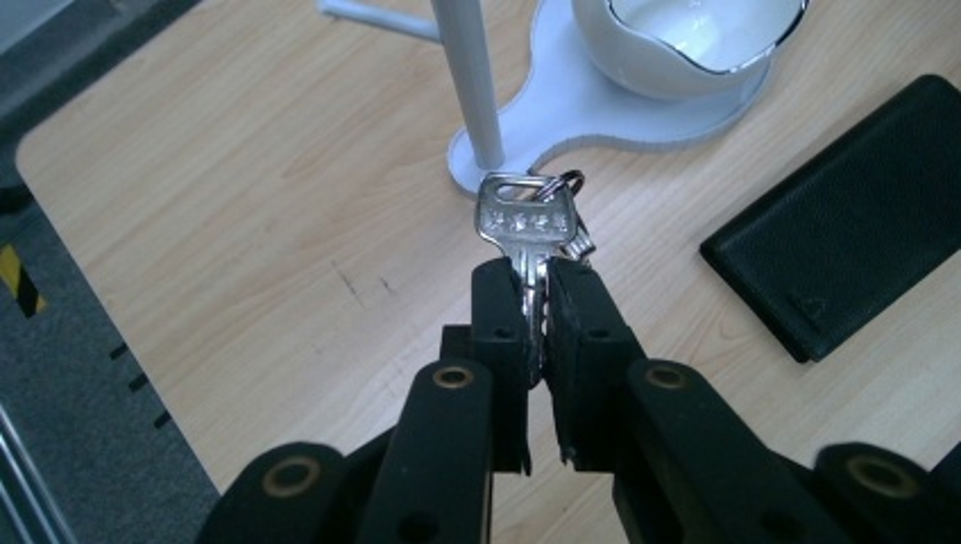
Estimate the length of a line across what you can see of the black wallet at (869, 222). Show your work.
Physical size ≈ 9.4 cm
Opposite edges: (817, 156), (917, 282)
Size in pixels = sqrt((917 - 817)^2 + (282 - 156)^2) = 161 px
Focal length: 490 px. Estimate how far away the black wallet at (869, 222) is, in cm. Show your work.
Distance from the camera = focal length * physical size / size in pixels = 490 * 9.4 / 161 = 28.6 cm
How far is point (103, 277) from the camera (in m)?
0.360
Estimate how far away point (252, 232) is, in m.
0.355
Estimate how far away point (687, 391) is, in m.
0.071
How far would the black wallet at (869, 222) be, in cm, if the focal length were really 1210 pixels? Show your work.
Distance from the camera = focal length * physical size / size in pixels = 1210 * 9.4 / 161 = 70.6 cm
